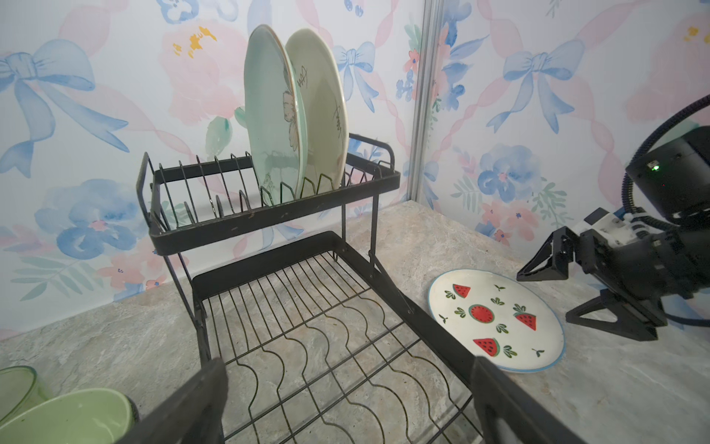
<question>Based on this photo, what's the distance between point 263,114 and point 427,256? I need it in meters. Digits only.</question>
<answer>0.444</answer>
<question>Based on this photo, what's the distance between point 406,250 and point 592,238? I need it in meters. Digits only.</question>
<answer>0.349</answer>
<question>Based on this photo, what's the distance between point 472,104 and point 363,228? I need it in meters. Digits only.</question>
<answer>0.419</answer>
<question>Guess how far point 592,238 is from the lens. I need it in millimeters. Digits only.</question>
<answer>294</answer>
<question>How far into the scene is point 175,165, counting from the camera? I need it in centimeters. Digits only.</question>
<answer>48.7</answer>
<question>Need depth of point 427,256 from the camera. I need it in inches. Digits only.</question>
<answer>23.1</answer>
